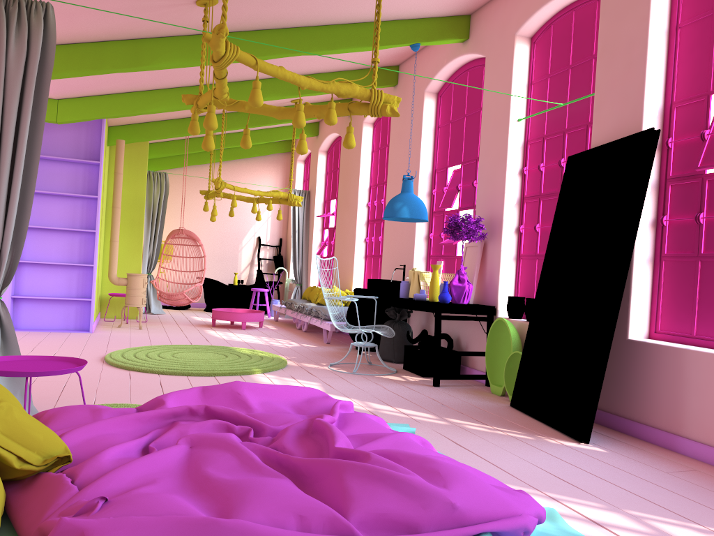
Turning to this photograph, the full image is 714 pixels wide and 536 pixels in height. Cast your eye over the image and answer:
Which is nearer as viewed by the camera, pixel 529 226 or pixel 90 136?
pixel 529 226

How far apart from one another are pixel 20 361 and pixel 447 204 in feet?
17.4

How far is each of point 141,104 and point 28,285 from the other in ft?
9.58

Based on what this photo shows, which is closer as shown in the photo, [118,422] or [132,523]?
[132,523]

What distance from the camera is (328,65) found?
27.2 feet

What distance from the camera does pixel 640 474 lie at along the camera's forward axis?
3.61 meters

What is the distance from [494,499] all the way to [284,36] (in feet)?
18.1

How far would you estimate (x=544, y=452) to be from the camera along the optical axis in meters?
3.96

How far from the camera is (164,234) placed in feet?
45.8

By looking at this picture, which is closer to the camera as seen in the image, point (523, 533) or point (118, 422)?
point (523, 533)

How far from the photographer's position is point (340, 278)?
11.0 m

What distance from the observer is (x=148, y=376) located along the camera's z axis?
5.64 metres

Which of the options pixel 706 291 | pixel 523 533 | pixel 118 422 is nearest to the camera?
pixel 523 533

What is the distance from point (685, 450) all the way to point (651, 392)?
0.46 m

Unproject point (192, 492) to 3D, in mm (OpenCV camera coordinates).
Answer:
(-515, 680, 1938)

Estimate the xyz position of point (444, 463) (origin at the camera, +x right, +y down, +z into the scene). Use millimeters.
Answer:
(319, 687, 2255)

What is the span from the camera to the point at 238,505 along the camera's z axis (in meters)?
1.75

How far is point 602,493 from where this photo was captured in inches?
128

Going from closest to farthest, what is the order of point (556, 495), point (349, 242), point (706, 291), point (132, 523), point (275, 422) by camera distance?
1. point (132, 523)
2. point (275, 422)
3. point (556, 495)
4. point (706, 291)
5. point (349, 242)

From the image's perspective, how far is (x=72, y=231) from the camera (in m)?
8.56

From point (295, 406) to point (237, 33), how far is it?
4489 mm

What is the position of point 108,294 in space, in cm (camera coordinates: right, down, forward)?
(-425, 34, 1056)

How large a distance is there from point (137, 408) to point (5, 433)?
2.70ft
